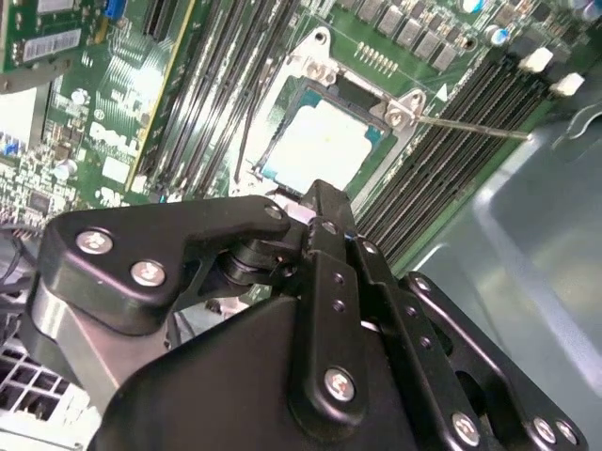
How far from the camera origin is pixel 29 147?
203 millimetres

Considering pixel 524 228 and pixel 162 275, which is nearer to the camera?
pixel 162 275

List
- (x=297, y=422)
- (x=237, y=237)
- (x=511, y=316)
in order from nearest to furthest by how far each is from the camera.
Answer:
1. (x=297, y=422)
2. (x=237, y=237)
3. (x=511, y=316)

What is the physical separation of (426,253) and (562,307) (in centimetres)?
9.3

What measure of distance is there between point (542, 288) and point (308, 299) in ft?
0.41

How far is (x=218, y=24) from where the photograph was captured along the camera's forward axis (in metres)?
0.17

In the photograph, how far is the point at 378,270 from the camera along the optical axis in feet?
0.38

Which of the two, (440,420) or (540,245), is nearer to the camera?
(440,420)

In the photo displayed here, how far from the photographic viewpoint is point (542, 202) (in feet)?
0.58

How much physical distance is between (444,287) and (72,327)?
0.620 feet

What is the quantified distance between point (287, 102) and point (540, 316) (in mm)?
150

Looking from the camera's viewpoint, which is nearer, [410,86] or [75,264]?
[75,264]

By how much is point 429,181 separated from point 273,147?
9.0 cm

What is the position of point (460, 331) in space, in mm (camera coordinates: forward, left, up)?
(104, -45, -30)

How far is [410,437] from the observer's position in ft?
0.22

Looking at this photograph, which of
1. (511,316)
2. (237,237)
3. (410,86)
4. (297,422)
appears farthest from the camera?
(410,86)

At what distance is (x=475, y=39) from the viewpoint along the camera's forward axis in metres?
0.17

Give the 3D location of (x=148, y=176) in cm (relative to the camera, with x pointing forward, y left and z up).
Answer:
(20.1, 8.2, 2.6)

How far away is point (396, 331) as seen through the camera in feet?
0.28

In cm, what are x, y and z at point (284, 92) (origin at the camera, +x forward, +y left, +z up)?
(18.7, 0.8, 6.6)

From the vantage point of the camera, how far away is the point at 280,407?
0.200 ft

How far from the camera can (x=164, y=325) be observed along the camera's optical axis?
73 mm
